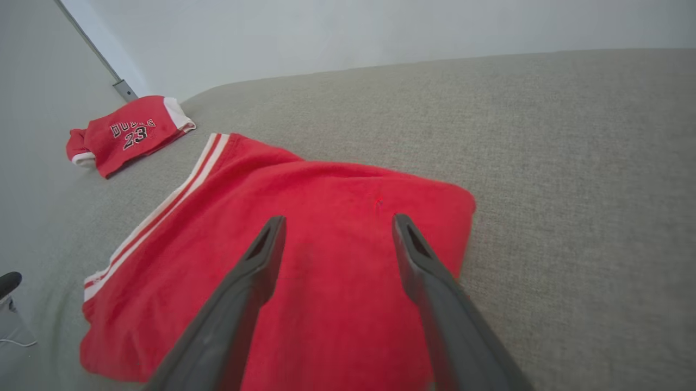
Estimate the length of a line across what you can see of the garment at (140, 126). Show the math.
True size ≈ 17.8 cm
Opposite edges: (72, 162), (179, 106)
Apparent size = √((179 − 72)² + (162 − 106)²) = 121 px
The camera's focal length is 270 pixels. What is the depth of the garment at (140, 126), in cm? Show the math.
Depth = focal length × true size / apparent size = 270 × 17.8 / 121 = 39.7 cm
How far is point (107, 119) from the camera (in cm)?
39.9
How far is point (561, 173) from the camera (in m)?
0.145
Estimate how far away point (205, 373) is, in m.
0.057
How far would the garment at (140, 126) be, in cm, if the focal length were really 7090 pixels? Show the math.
Depth = focal length × true size / apparent size = 7090 × 17.8 / 121 = 1043.0 cm
